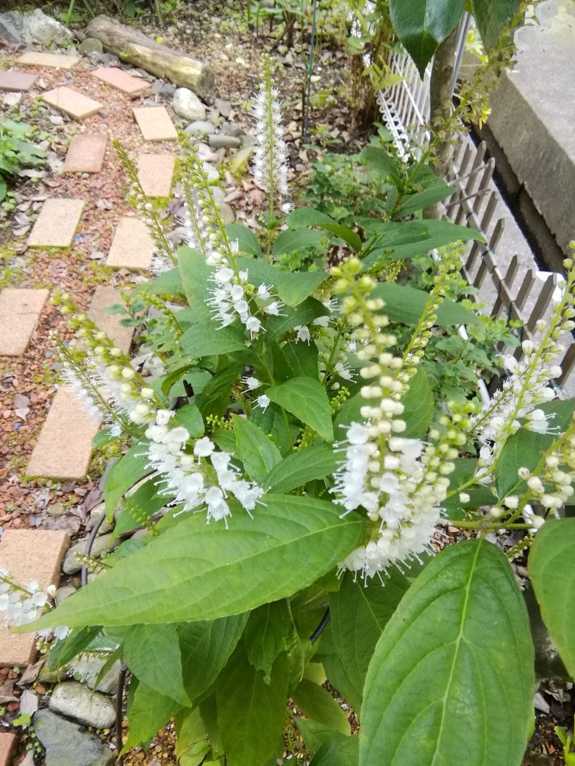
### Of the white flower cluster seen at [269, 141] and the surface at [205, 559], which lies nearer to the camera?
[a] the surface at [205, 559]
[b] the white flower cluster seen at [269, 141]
[a] the surface at [205, 559]

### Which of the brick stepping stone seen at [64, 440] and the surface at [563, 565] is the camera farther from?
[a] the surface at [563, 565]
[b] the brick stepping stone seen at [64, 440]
[b] the brick stepping stone seen at [64, 440]

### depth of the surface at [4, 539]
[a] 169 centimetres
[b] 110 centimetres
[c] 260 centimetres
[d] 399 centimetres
[b] 110 centimetres

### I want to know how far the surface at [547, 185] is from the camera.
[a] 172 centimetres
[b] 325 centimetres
[a] 172 centimetres

